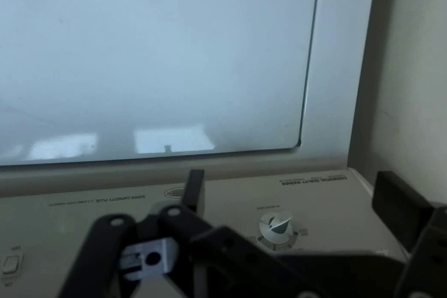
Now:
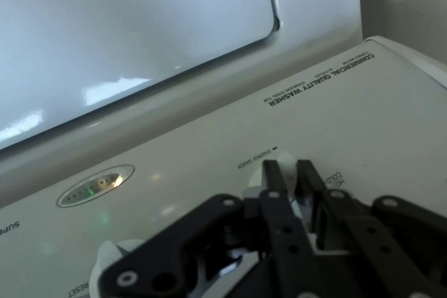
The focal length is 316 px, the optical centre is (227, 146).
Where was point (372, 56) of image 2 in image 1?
[345, 178]
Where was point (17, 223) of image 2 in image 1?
[142, 196]
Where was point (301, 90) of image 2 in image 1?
[300, 182]
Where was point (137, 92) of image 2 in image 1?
[215, 153]
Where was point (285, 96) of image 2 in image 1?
[291, 182]
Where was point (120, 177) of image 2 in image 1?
hidden
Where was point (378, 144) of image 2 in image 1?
[332, 223]
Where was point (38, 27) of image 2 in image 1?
[188, 111]
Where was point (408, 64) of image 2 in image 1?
[363, 189]
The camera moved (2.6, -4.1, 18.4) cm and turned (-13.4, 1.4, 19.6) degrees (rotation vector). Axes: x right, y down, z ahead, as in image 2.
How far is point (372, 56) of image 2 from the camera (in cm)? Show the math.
Match in image 1: (345, 178)
Lens distortion: small
Without the rotation = (345, 178) rotated by (13.4, -1.4, -19.6) degrees = (330, 64)
Parallax in x = 330 - 372 = -42 px
Pixels from centre = 330 - 227 = 103 px
Depth = (focal length · move right - pixels from centre · move ahead) / parallax = (316 · 2.6 - 103 · 18.4) / (-42) = (821.6 - 1895.2) / (-42) = -1073.6 / (-42) = 25.6 cm
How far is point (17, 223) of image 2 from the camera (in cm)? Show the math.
Match in image 1: (142, 196)
Lens distortion: small
Without the rotation = (142, 196) rotated by (13.4, -1.4, -19.6) degrees = (145, 150)
Parallax in x = 145 - 17 = 128 px
Pixels from centre = 145 - 227 = -82 px
Depth = (focal length · move right - pixels from centre · move ahead) / parallax = (316 · 2.6 - (-82) · 18.4) / 128 = (821.6 - (-1508.8)) / 128 = 2330.4 / 128 = 18.2 cm
